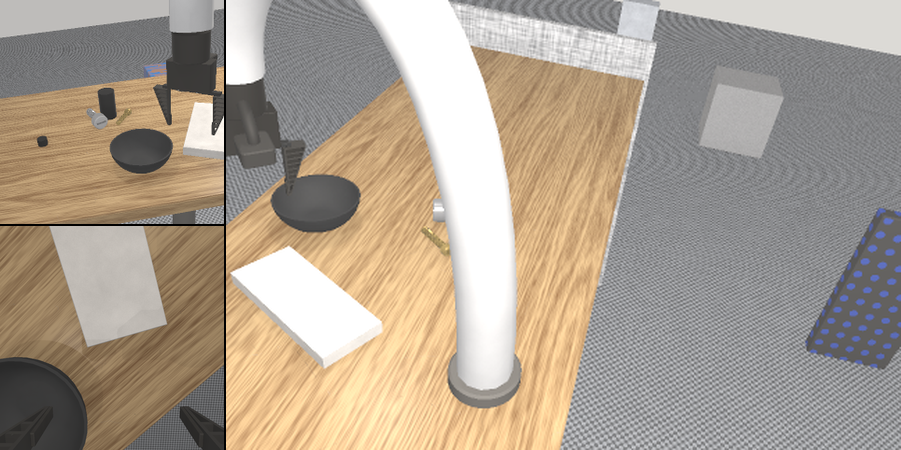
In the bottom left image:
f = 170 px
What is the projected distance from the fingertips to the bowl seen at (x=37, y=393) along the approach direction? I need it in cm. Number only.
8.3
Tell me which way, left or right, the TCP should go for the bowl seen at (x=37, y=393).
left
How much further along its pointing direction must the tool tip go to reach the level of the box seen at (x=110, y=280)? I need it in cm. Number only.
6.7
